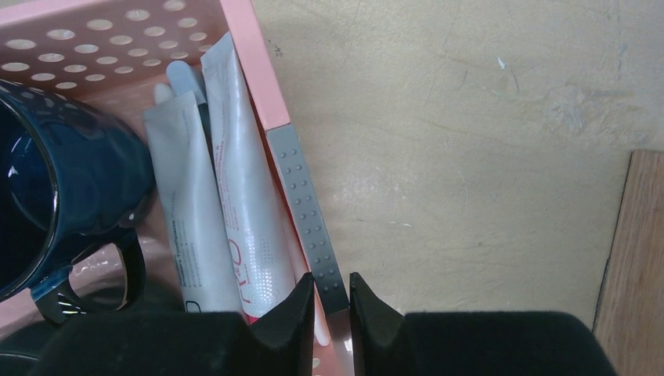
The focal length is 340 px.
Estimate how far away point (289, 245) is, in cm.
19.1
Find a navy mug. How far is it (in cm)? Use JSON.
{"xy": [77, 178], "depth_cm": 12.7}
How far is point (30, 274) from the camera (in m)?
0.120
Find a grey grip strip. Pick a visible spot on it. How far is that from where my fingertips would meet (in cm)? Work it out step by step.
Where the fingertips would meet: at (332, 276), depth ≈ 14.6 cm
Grey grip strip: at (282, 136), depth ≈ 13.2 cm
Forward = object depth − fingertip depth = 13.2 − 14.6 = -1.4 cm
Right of the fingertips ≈ -1.9 cm
Down from the fingertips ≈ -5.7 cm
Total distance = √(forward² + right² + down²) = √((-1.4)² + (-1.9)² + (-5.7)²) = 6.2 cm
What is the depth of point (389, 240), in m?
0.228
